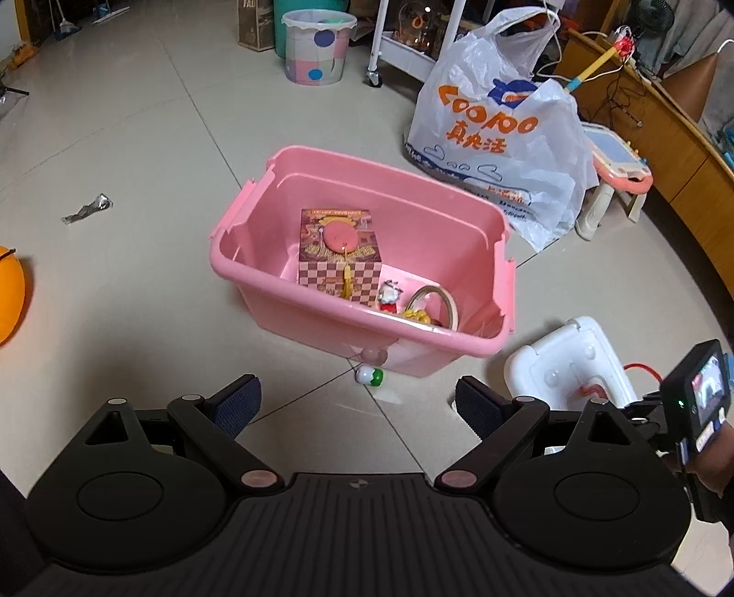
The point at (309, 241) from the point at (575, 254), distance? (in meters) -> 0.537 m
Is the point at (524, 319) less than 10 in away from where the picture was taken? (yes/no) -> No
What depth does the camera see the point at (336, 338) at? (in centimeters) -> 35.9 cm
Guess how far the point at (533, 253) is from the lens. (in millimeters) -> 556 mm
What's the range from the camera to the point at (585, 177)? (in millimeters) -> 485 mm
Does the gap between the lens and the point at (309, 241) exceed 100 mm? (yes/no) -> Yes
